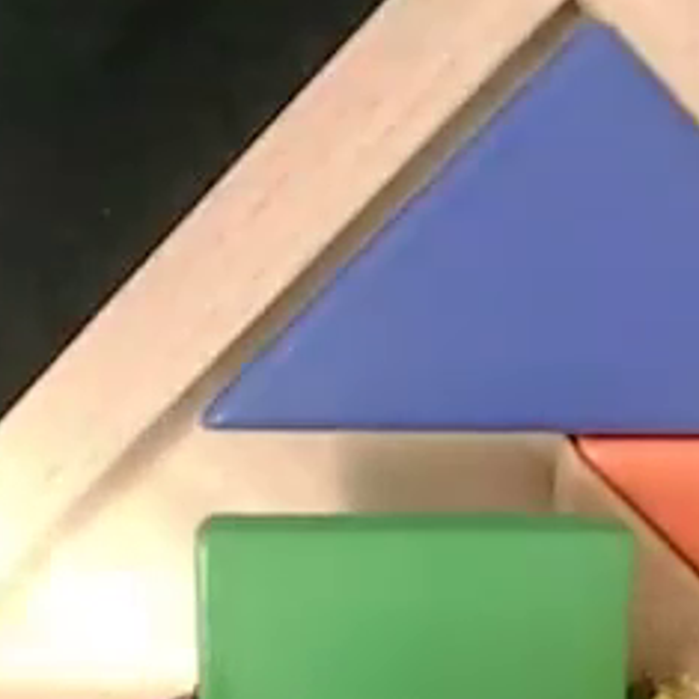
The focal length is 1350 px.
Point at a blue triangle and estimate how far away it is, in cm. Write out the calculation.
Location: (590, 278)
Edge pixels: (580, 28), (580, 432)
Span in pixels = 432 - 28 = 404 px
True span ≈ 3.3 cm
Depth = focal length × true span / span in pixels = 1350 × 3.3 / 404 = 11.0 cm
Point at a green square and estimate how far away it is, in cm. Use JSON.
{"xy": [411, 679], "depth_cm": 11.3}
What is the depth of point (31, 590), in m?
0.132
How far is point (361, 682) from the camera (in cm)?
11.4
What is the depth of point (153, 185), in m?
0.119
